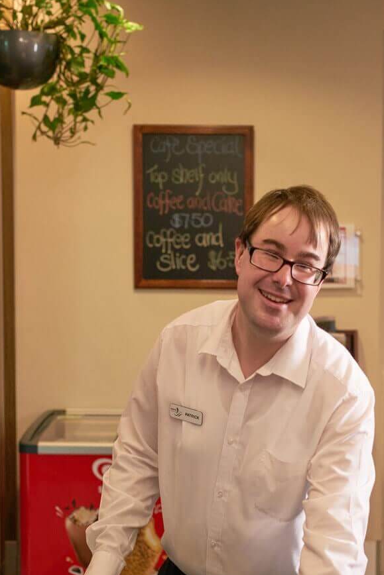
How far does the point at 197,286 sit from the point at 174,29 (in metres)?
1.20

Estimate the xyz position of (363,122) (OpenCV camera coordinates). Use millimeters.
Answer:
(820, -786, 5763)

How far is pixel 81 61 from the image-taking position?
16.7ft

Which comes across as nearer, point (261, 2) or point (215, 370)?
point (215, 370)

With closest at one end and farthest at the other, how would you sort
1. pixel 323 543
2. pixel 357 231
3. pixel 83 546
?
pixel 323 543 → pixel 83 546 → pixel 357 231

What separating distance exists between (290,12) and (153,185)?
40.9 inches

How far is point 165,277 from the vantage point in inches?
225

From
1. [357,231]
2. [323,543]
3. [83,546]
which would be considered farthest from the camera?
[357,231]

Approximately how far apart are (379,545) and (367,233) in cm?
156

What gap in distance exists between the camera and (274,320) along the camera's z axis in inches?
87.3

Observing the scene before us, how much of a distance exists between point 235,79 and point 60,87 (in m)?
0.93

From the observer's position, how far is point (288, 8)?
574cm

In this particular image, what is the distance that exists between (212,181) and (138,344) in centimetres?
85

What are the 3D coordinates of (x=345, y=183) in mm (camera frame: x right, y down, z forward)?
(737, -501, 5775)

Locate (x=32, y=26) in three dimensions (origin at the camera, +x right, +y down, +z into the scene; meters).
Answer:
(-0.63, -1.04, 4.95)

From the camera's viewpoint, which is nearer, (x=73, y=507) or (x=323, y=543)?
(x=323, y=543)

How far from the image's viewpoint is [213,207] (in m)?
5.71

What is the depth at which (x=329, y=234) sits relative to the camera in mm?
2227

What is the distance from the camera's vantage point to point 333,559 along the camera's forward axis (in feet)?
6.63

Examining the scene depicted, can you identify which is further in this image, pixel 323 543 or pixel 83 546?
pixel 83 546

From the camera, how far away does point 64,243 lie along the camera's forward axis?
18.8 ft

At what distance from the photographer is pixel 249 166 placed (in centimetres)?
572

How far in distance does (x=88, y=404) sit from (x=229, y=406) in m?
3.46
